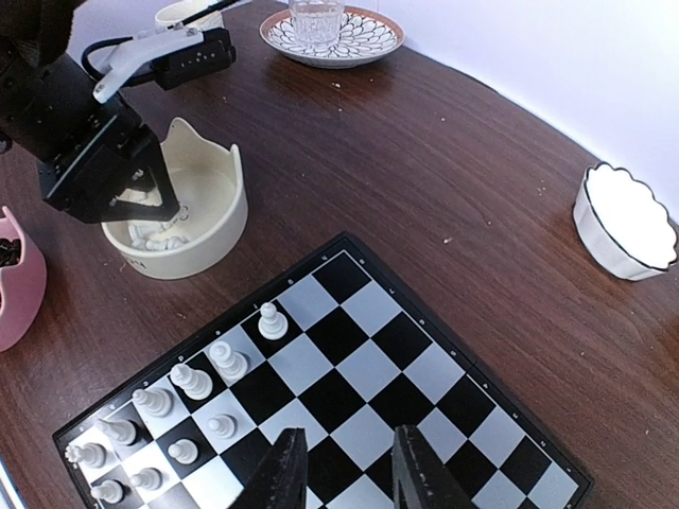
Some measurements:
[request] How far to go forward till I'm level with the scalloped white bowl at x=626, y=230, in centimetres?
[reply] It's 24.5 centimetres.
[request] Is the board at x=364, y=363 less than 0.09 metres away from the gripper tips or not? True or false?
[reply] false
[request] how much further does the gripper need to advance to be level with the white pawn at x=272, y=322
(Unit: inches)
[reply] Close to 4.7 inches.
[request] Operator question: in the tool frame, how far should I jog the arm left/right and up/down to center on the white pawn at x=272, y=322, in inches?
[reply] It's 1.9 inches to the left and 1.6 inches down in the gripper's frame.
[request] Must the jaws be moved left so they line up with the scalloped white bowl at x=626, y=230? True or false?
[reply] false
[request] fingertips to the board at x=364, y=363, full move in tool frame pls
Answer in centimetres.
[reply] The TCP reaches the board at x=364, y=363 after a tool-frame translation of 1.1 centimetres to the right, 7.1 centimetres down and 11.8 centimetres forward.
